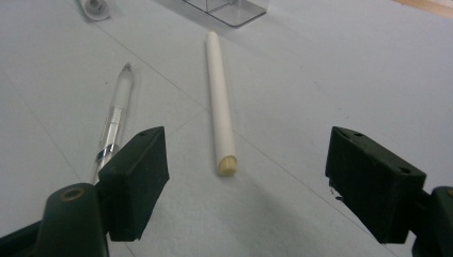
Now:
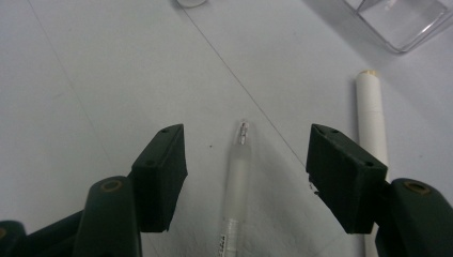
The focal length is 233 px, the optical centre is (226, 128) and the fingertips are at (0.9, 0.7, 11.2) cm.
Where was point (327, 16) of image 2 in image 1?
[190, 17]
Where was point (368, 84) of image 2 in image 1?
[210, 37]
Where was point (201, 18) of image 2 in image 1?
[105, 25]
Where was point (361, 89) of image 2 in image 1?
[207, 41]
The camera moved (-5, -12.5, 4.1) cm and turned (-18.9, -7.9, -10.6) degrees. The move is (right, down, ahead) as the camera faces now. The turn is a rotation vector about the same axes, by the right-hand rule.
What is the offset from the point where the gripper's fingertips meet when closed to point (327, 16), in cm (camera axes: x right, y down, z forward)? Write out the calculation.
Match in image 1: (190, 17)
Lens distortion: small
With the camera's turn undone = (190, 17) rotated by (18.9, 7.9, 10.6) degrees = (252, -102)
Disparity in y = -102 - 16 = -118 px
Pixels from centre = -102 - 128 = -230 px
Depth = (focal length * move down - pixels from centre * move ahead) / disparity = (233 * (-12.5) - (-230) * 4.1) / (-118) = (-2912.5 - (-943)) / (-118) = -1969.5 / (-118) = 16.7 cm
Right of the camera = (x - centre x) * depth / focal length = (327 - 226) * 16.7 / 233 = 7.2 cm
Down from the camera = (y - centre y) * depth / focal length = (16 - 128) * 16.7 / 233 = -8.0 cm
From the fingertips = (right, down, depth) - fingertips = (7.2, -8.0, 16.7) - (0.9, 0.7, 11.2) = (6.3, -8.7, 5.5) cm
Would closing now pinch that exact spot? no
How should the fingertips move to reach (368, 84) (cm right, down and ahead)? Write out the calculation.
Match in image 1: (210, 37)
Lens distortion: small
With the camera's turn undone = (210, 37) rotated by (18.9, 7.9, 10.6) degrees = (272, -68)
Disparity in y = -68 - 84 = -152 px
Pixels from centre = -68 - 128 = -196 px
Depth = (focal length * move down - pixels from centre * move ahead) / disparity = (233 * (-12.5) - (-196) * 4.1) / (-152) = (-2912.5 - (-803.6)) / (-152) = -2108.9 / (-152) = 13.9 cm
Right of the camera = (x - centre x) * depth / focal length = (368 - 226) * 13.9 / 233 = 8.5 cm
Down from the camera = (y - centre y) * depth / focal length = (84 - 128) * 13.9 / 233 = -2.6 cm
From the fingertips = (right, down, depth) - fingertips = (8.5, -2.6, 13.9) - (0.9, 0.7, 11.2) = (7.6, -3.3, 2.7) cm
Would closing now pinch that exact spot? no
